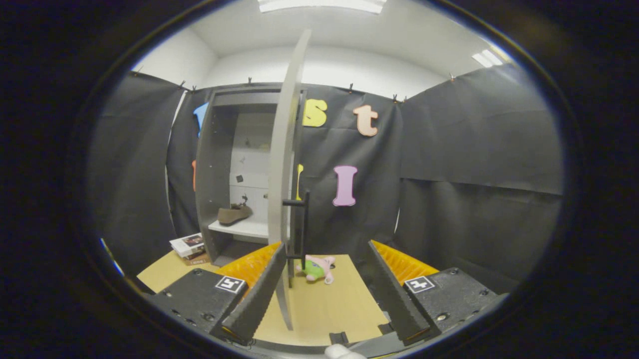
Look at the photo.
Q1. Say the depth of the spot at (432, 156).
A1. approximately 78.8cm

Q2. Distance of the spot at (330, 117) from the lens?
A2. approximately 105.5cm

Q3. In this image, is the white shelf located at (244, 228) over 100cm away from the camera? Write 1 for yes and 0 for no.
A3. 0

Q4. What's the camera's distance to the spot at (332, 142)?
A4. approximately 106.2cm

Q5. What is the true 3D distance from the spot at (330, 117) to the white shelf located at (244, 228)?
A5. approximately 95.2cm

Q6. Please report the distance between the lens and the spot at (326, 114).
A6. approximately 105.0cm

